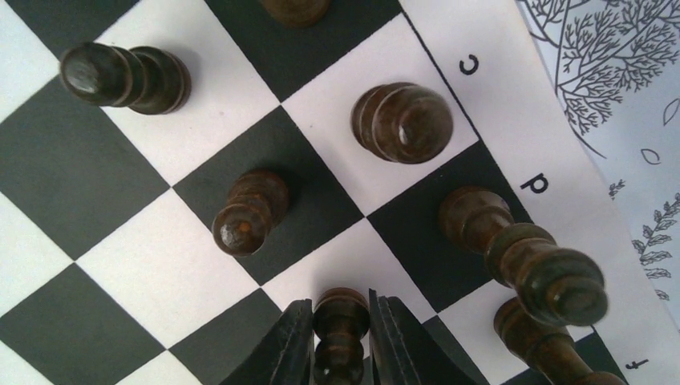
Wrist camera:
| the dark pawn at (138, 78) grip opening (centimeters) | 1.0 |
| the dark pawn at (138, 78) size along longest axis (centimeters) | 2.7 |
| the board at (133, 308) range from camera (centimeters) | 10.1 |
